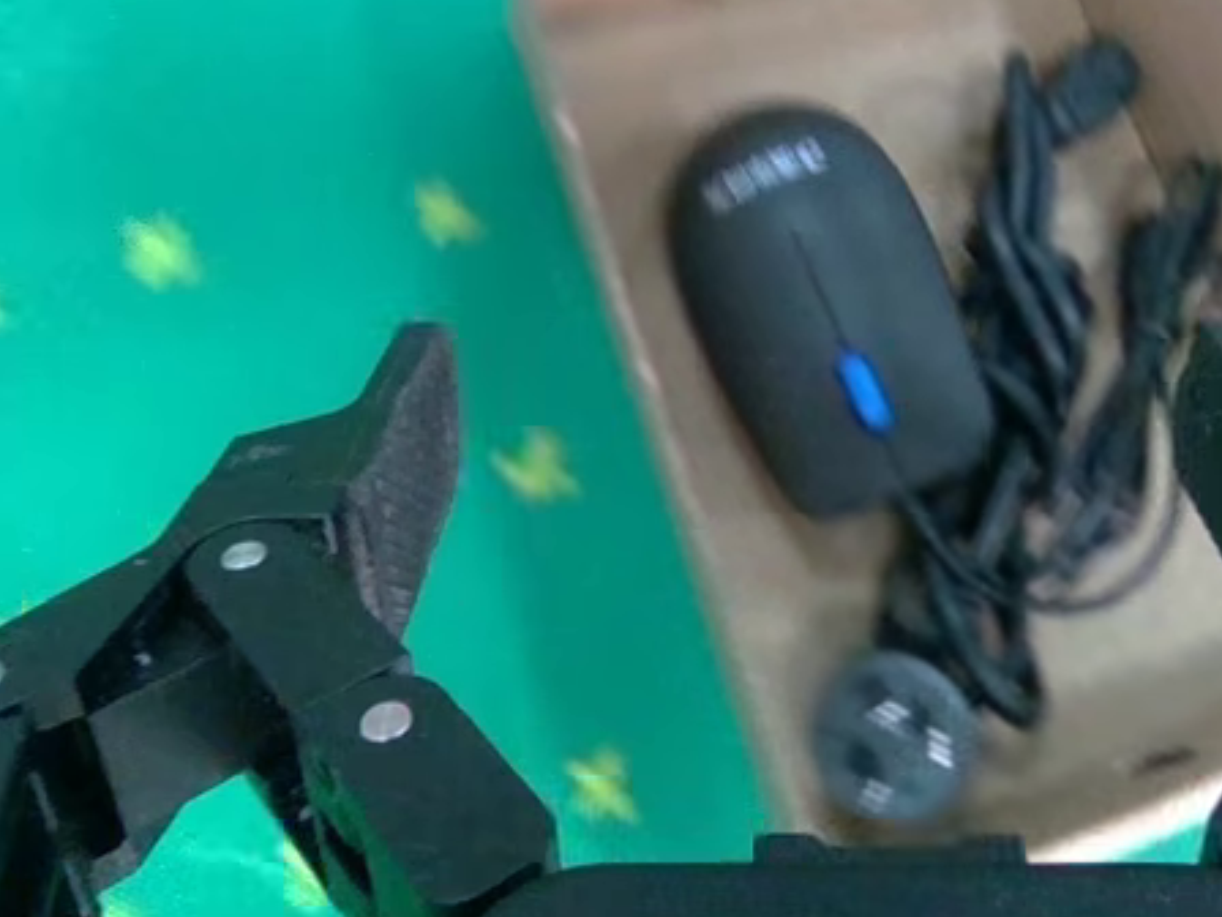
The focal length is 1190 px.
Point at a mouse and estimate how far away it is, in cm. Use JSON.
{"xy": [825, 309], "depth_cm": 29.7}
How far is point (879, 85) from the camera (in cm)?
35.4
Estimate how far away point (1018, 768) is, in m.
0.300
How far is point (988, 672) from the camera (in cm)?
29.7
